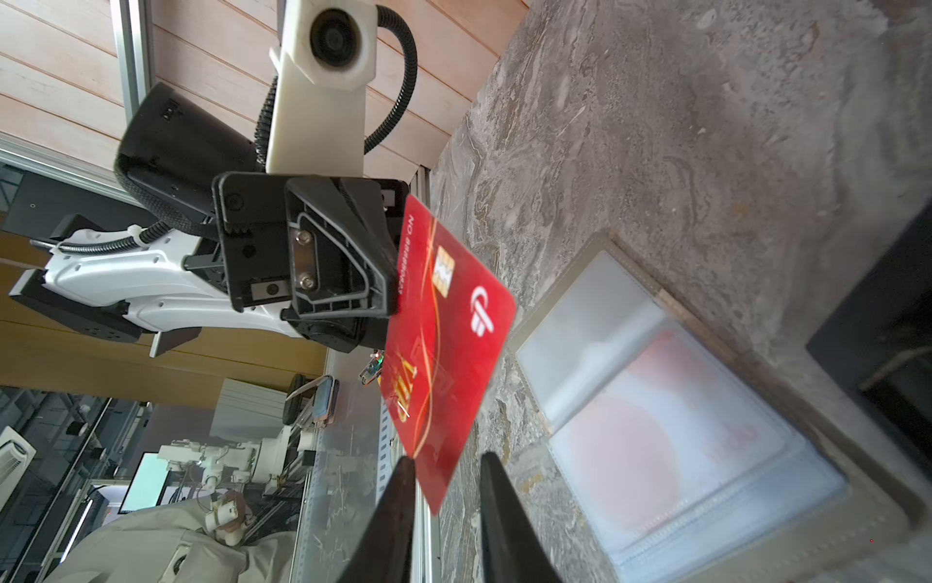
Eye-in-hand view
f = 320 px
Interpolating halfway from the red circle located at 656,454 toward the credit card located at 443,343, is the new point to the left or right of where you started? Answer: left
When painting this scene from back to front, would the credit card located at 443,343 be painted after the red circle located at 656,454? Answer: yes
Should the photographer's focus distance for the credit card located at 443,343 be set nearer or farther compared with that for the red circle located at 656,454? Answer: nearer
Dragging the mouse pointer from the credit card located at 443,343 to the red circle located at 656,454 in this image, which way would it move, left or right? Answer: right
